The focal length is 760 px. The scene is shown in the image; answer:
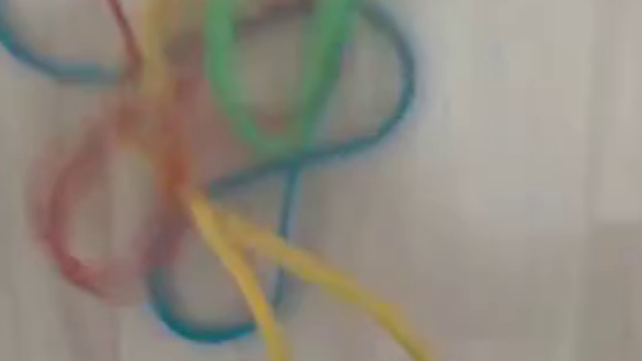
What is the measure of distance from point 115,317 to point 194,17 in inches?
2.37

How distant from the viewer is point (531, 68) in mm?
147

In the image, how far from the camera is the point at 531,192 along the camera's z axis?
147mm

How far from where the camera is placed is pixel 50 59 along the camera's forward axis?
0.489ft

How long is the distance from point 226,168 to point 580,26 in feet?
0.24

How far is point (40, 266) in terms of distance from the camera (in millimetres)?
150

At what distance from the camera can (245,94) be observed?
14.8 cm

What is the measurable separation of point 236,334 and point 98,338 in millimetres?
28

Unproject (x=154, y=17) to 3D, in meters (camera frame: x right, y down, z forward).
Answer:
(-0.031, -0.030, 0.148)

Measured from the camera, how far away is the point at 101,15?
0.488 ft

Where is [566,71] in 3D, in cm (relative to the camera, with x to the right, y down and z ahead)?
(4.7, -2.0, 14.7)

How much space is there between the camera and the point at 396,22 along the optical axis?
0.15 metres

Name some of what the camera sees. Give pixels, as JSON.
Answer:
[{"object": "yellow band", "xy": [401, 324]}]

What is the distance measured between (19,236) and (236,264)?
1.70 inches

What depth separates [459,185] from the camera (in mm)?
147
